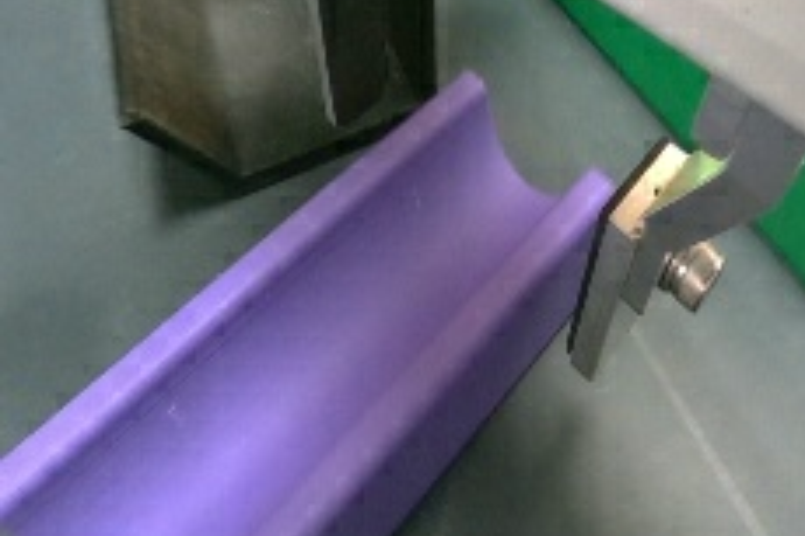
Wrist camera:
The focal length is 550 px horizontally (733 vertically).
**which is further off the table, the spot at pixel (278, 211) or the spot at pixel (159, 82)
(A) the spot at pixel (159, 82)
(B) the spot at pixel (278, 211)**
(A) the spot at pixel (159, 82)

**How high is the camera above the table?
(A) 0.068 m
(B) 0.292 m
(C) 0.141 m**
(C) 0.141 m

